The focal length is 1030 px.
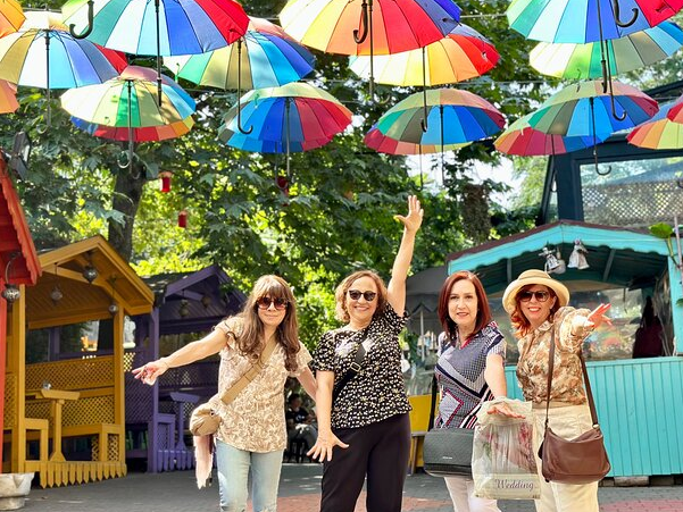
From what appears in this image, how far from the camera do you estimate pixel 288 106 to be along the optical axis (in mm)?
9701

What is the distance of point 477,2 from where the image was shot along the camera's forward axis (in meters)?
15.3

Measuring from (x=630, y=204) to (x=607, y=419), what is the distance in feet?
17.0

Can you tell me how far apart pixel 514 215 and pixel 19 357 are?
1269 centimetres

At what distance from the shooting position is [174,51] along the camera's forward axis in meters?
7.94

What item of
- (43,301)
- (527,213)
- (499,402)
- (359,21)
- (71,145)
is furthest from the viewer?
(527,213)

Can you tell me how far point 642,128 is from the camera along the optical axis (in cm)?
1105

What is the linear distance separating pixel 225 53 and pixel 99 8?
5.17 feet

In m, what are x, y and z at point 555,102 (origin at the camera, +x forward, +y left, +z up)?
(9.78, -2.04, 1.46)

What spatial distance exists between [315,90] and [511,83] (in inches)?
227

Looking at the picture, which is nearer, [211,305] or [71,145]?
[71,145]

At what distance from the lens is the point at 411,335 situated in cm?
1987

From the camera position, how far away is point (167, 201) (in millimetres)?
20355

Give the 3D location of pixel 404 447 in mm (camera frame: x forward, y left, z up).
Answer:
(5609, -342, -1050)

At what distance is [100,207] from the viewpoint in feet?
44.0

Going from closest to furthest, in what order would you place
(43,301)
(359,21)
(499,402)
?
(499,402)
(359,21)
(43,301)

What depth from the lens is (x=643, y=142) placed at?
1111 cm

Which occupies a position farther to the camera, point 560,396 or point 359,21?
point 359,21

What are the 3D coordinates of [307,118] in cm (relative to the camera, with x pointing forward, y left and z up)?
(986, 33, 132)

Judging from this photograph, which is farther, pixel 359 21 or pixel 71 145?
pixel 71 145

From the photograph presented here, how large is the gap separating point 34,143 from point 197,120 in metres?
2.57

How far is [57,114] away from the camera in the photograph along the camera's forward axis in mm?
13424

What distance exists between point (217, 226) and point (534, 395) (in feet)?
28.7
